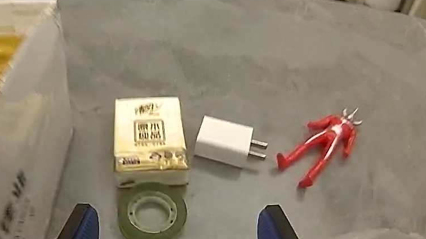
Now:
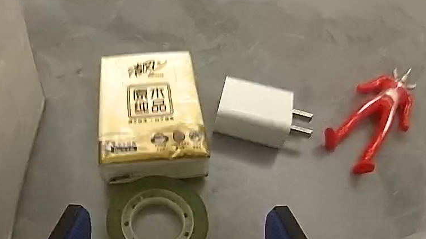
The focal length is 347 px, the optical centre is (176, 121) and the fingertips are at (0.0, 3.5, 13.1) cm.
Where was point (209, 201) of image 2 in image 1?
[189, 201]
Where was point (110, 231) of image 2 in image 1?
[120, 218]
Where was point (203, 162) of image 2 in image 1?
[185, 173]
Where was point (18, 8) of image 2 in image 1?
[63, 65]
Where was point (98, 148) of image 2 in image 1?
[113, 161]
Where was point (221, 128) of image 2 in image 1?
[198, 152]
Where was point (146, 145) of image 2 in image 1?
[146, 160]
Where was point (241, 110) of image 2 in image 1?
[213, 140]
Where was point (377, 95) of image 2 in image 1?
[324, 130]
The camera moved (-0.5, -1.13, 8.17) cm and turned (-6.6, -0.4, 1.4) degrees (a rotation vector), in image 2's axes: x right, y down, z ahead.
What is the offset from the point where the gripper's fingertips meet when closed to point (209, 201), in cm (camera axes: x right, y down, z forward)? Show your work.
Match in image 1: (189, 201)
Lens distortion: small
With the camera's turn undone = (189, 201) rotated by (6.6, 0.4, -1.4) degrees = (193, 159)
Disparity in y = 159 - 201 = -42 px
Pixels from centre = 159 - 121 = 38 px
Depth = (focal length × move down - pixels from centre × move ahead) / disparity = (347 × (-1.13) - 38 × 8.17) / (-42) = (-392.11 - 310.46) / (-42) = -702.57 / (-42) = 16.7 cm
Right of the camera = (x - centre x) × depth / focal length = (209 - 176) × 16.7 / 347 = 1.6 cm
Down from the camera = (y - centre y) × depth / focal length = (201 - 121) × 16.7 / 347 = 3.9 cm
From the fingertips = (right, down, depth) - fingertips = (1.6, 3.9, 16.7) - (0.0, 3.5, 13.1) = (1.6, 0.4, 3.6) cm
Between the fingers? no
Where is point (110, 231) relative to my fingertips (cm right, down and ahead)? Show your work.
Match in image 1: (120, 218)
Lens distortion: small
With the camera's turn undone = (120, 218) rotated by (6.6, 0.4, -1.4) degrees = (126, 177)
Disparity in y = 177 - 231 = -54 px
Pixels from centre = 177 - 121 = 56 px
Depth = (focal length × move down - pixels from centre × move ahead) / disparity = (347 × (-1.13) - 56 × 8.17) / (-54) = (-392.11 - 457.52) / (-54) = -849.63 / (-54) = 15.7 cm
Right of the camera ≈ -3.1 cm
Down from the camera ≈ 5.3 cm
From the fingertips = (right, down, depth) - fingertips = (-3.1, 5.3, 15.7) - (0.0, 3.5, 13.1) = (-3.1, 1.8, 2.6) cm
Between the fingers? no
